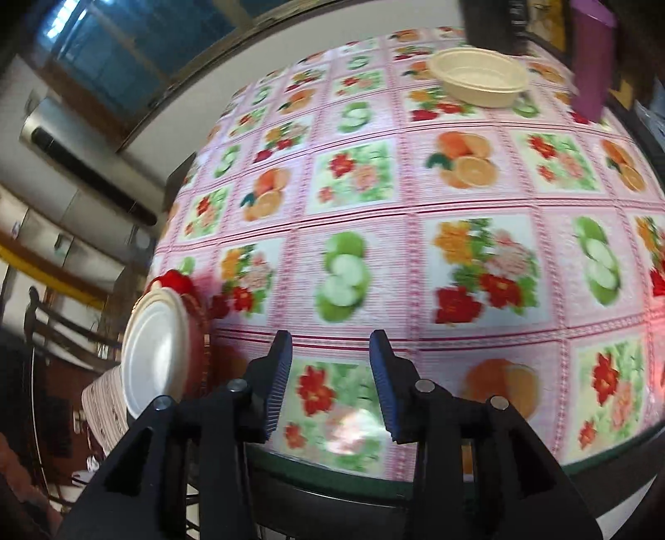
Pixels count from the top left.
From this vantage point, how far off is the spot at [178, 391]?
175 millimeters

How far off is the spot at [211, 188] from the spot at [278, 82]?
346 millimeters

Which is nearer to the camera, would you say: the spot at [430, 141] or the spot at [323, 153]?
the spot at [430, 141]

Tell me how far into the scene the spot at [278, 266] sits, measured from the camera.
259 millimeters

